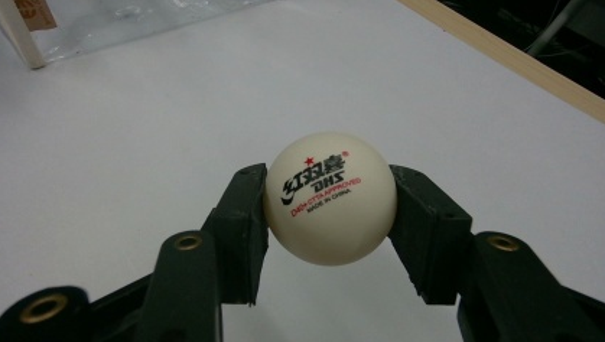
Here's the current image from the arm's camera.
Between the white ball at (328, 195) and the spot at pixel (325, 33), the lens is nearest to the white ball at (328, 195).
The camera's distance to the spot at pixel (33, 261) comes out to 6 inches.
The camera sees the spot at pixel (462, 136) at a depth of 10 inches.
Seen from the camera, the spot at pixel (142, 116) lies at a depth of 9 inches.
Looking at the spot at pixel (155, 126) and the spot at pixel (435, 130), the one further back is the spot at pixel (435, 130).
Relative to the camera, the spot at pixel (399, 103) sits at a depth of 11 inches.
